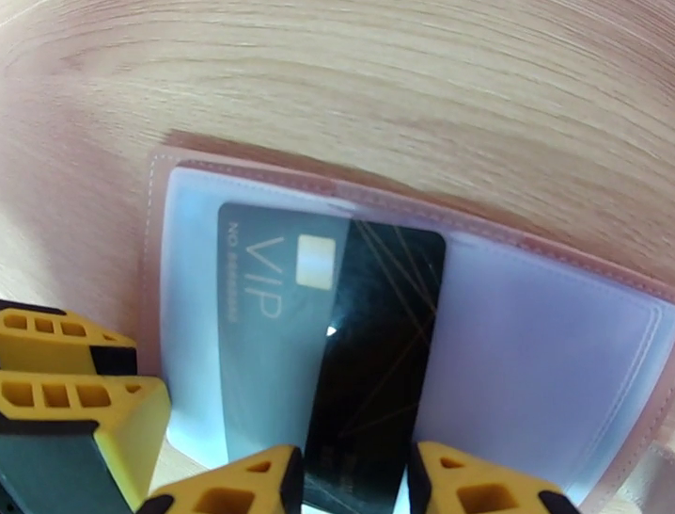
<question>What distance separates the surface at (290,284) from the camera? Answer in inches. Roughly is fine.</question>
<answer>About 4 inches</answer>
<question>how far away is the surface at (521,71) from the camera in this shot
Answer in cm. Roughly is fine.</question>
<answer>About 7 centimeters</answer>
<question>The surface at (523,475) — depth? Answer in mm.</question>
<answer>About 65 millimeters</answer>
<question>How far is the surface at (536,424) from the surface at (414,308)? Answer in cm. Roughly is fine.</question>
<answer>About 4 centimeters</answer>
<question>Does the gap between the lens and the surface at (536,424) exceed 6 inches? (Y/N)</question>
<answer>N</answer>
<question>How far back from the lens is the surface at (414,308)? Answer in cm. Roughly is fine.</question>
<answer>About 8 centimeters</answer>
